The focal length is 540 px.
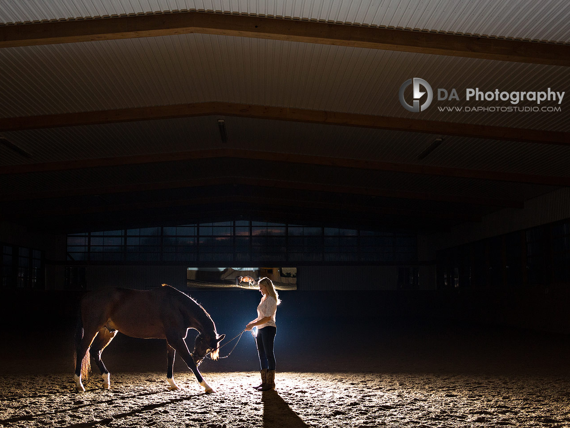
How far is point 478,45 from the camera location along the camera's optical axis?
26.9 ft

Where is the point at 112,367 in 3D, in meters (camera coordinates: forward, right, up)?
(9.20, -2.98, -2.65)

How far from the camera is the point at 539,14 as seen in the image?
299 inches

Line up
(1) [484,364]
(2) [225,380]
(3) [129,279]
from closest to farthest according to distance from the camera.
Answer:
(2) [225,380] < (1) [484,364] < (3) [129,279]

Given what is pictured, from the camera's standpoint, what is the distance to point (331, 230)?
96.5 feet

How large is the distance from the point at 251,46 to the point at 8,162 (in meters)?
9.37

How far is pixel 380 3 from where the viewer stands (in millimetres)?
7558

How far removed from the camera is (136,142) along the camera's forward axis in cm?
1422

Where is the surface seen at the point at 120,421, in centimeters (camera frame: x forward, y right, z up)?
(543, -168, -211)

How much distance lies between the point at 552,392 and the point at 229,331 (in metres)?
11.5

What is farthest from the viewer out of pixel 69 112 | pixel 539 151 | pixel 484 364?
pixel 539 151

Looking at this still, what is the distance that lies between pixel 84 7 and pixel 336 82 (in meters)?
4.72

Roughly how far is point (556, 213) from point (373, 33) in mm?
12119

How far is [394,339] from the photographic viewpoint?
49.3 feet

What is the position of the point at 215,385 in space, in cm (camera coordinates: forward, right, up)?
(748, -98, -240)

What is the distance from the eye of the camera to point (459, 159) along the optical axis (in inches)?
588

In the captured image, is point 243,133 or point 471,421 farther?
point 243,133

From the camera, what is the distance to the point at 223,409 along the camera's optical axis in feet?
19.6

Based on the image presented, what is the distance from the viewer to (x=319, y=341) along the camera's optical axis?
14135 mm

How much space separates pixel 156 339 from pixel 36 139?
6.17 metres

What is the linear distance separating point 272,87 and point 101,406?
696 centimetres

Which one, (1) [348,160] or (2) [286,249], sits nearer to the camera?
(1) [348,160]
